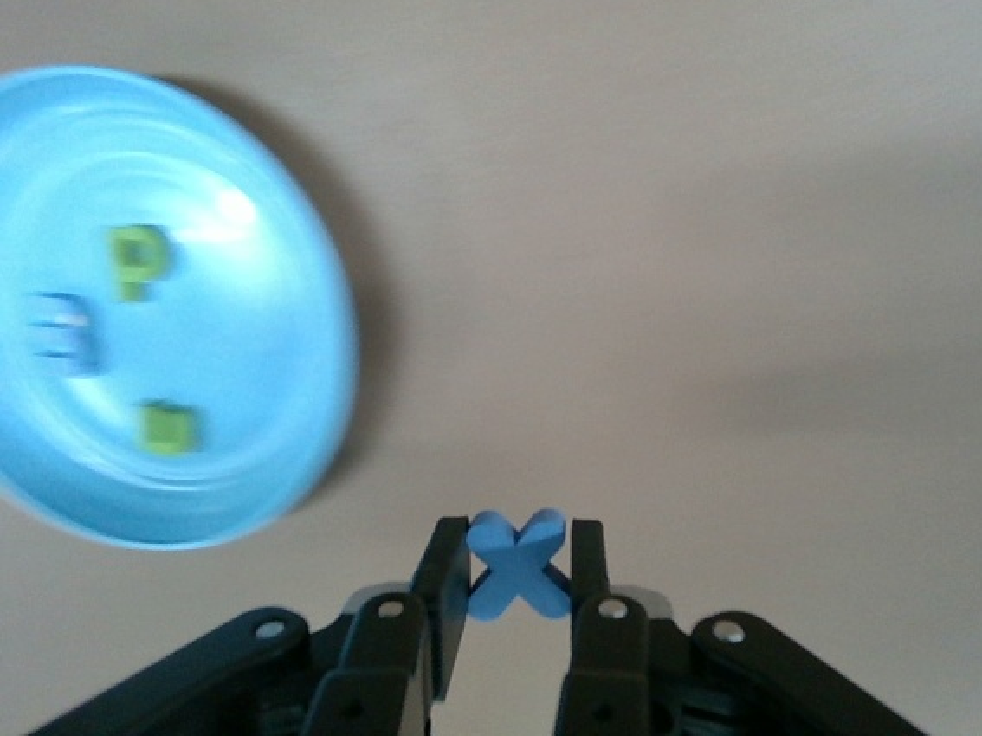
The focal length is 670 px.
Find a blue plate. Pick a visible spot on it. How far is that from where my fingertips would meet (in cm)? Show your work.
Where the fingertips would meet: pixel (517, 581), depth ≈ 16.4 cm
Blue plate: pixel (179, 347), depth ≈ 29.1 cm
Ahead = object depth - fingertip depth = 29.1 - 16.4 = 12.7 cm
Right of the fingertips ≈ -15.5 cm
Down from the fingertips ≈ -5.4 cm
Distance = sqrt(ahead^2 + right^2 + down^2) = sqrt(12.7^2 + (-15.5)^2 + (-5.4)^2) = 20.8 cm
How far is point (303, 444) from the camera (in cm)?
27.9
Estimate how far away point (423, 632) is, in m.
0.112
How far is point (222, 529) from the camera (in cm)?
28.8
